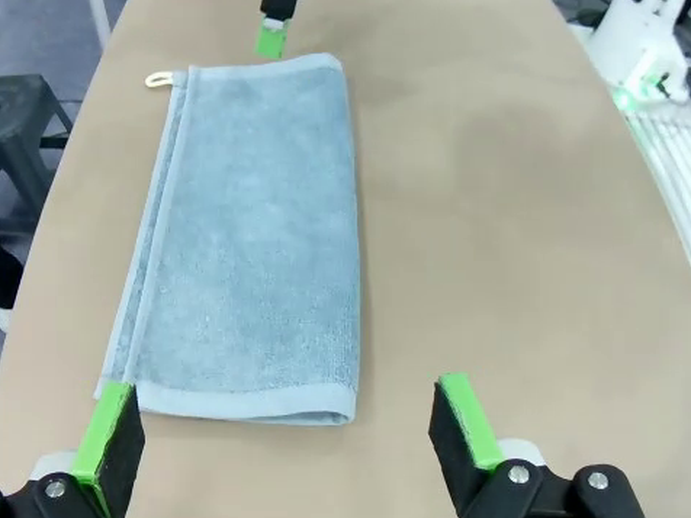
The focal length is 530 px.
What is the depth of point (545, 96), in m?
0.517
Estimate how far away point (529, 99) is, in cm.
51.4
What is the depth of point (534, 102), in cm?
51.2
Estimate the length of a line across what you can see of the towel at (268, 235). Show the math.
True span ≈ 17.2 cm
Endpoints: (141, 227), (357, 242)
Span in pixels = √((357 − 141)² + (242 − 227)²) = 217 px
